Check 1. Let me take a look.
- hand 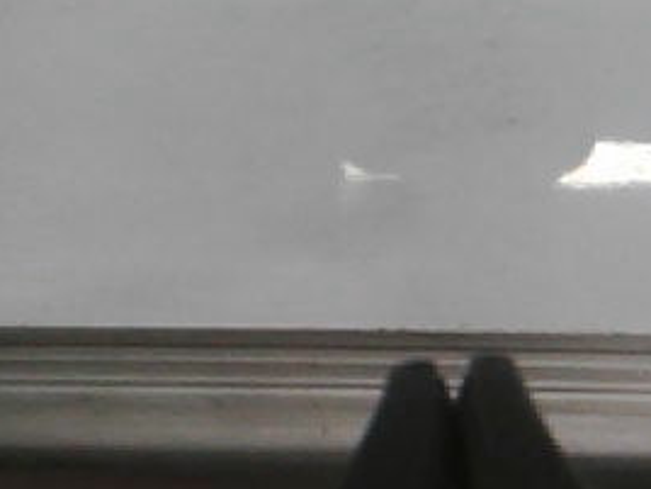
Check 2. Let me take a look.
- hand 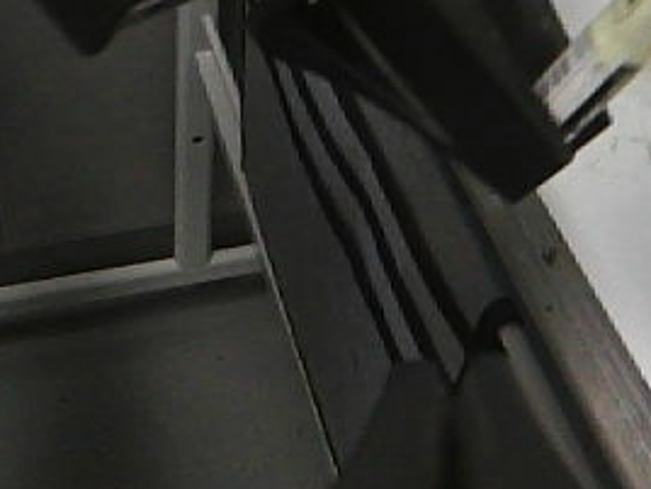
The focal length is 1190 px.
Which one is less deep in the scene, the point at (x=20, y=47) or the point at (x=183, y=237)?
point at (x=20, y=47)
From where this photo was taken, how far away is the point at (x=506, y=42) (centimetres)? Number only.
24.7
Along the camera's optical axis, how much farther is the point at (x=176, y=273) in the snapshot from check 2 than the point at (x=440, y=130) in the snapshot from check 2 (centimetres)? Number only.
115.6
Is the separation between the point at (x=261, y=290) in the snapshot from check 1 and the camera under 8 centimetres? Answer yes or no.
no
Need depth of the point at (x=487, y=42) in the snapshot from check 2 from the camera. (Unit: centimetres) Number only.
24.3
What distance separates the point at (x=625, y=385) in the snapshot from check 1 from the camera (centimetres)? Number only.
17.4
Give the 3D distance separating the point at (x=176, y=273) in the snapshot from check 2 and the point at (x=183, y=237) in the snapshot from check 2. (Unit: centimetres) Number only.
5.9
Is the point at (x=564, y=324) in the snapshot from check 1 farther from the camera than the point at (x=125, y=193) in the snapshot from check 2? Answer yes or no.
no
